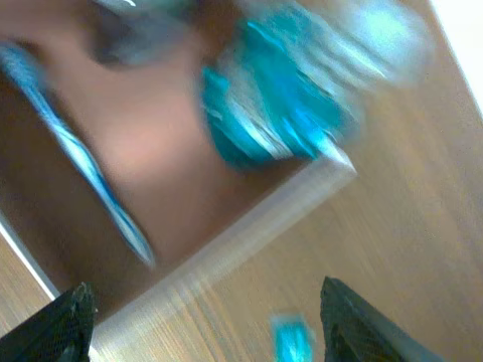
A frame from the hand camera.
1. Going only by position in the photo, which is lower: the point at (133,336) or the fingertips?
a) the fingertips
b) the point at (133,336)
b
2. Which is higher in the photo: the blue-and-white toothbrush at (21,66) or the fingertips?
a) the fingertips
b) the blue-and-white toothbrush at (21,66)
b
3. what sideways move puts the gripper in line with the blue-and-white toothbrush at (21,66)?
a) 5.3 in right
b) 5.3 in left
b
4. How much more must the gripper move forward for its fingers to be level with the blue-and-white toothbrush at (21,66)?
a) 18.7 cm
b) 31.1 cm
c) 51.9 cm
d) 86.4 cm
a
